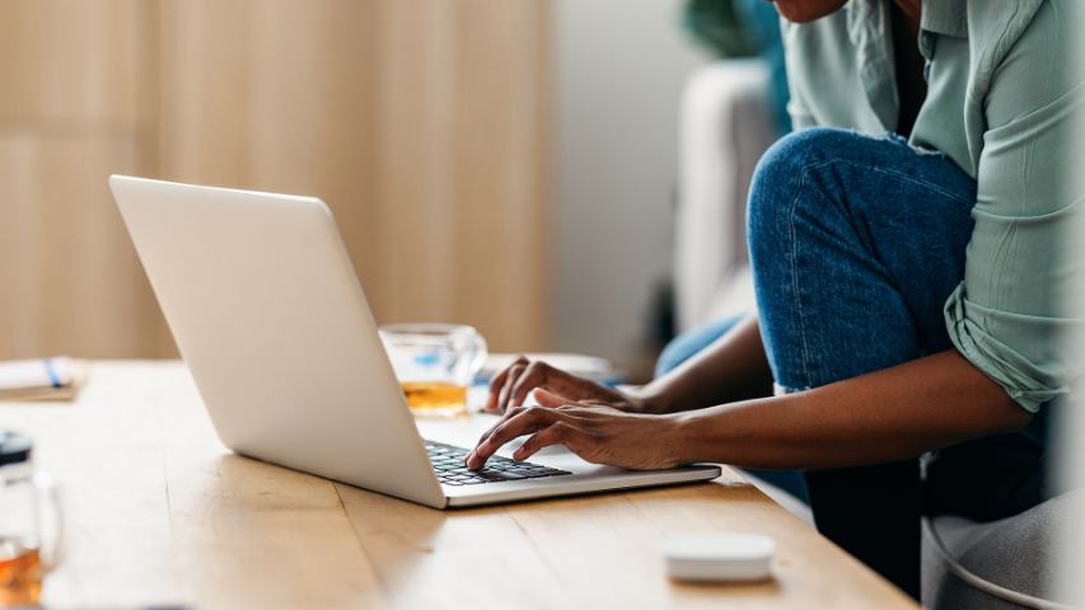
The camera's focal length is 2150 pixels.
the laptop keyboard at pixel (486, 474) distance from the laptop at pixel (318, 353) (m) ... 0.13
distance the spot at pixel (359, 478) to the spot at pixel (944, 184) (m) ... 0.43
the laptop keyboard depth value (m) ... 1.28
